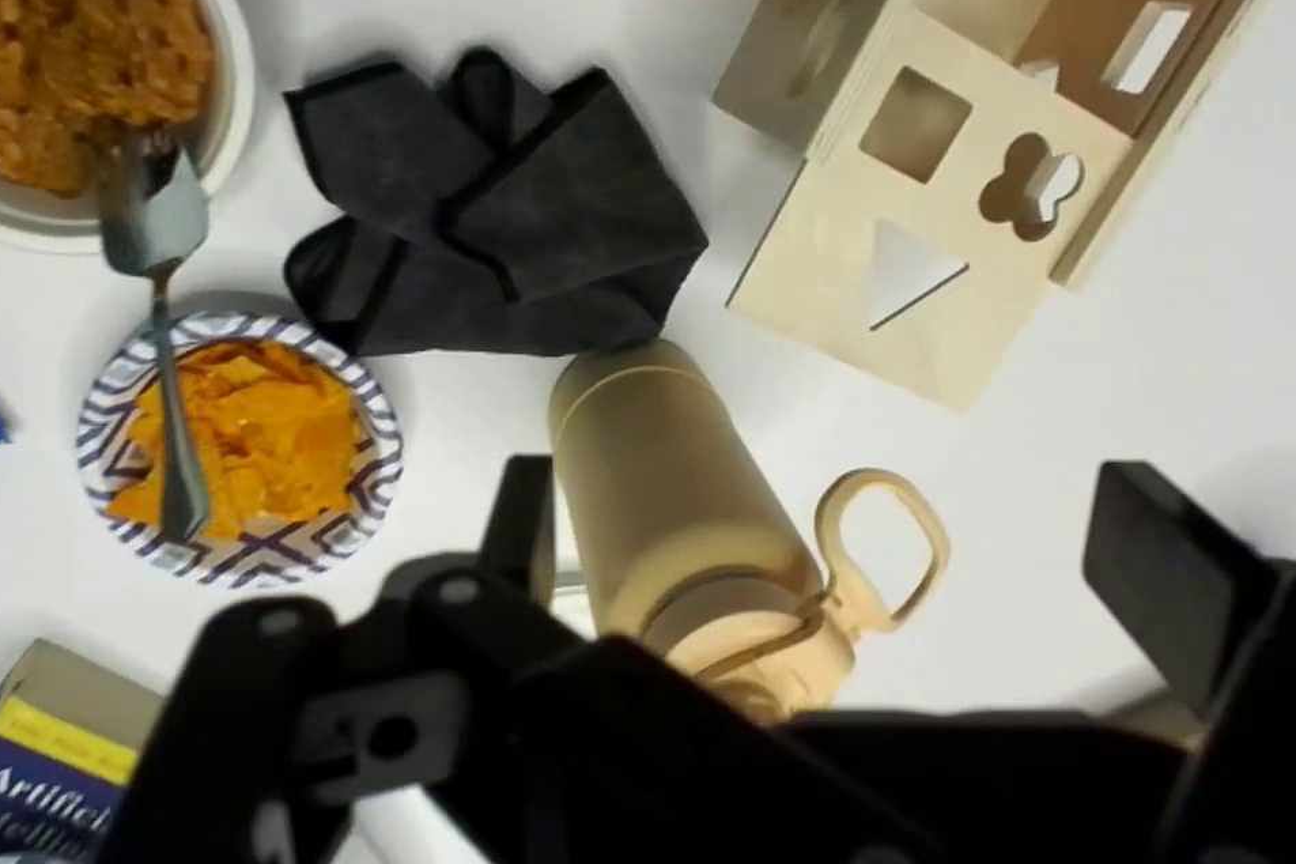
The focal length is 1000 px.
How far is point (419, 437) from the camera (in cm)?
54.2
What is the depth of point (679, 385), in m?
0.486
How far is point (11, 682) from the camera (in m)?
0.533
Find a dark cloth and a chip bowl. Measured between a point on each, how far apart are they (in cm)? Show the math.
Dark cloth: at (512, 210), depth ≈ 46.6 cm
Chip bowl: at (260, 442), depth ≈ 51.0 cm
Offset in the image plane ≈ 17.4 cm
Depth offset = 51.0 − 46.6 = 4.4 cm
Total distance = √(offset in the image plane² + depth offset²) = √(17.4² + 4.4²) = 17.9 cm
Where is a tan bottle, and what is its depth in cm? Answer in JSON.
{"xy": [677, 483], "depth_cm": 40.1}
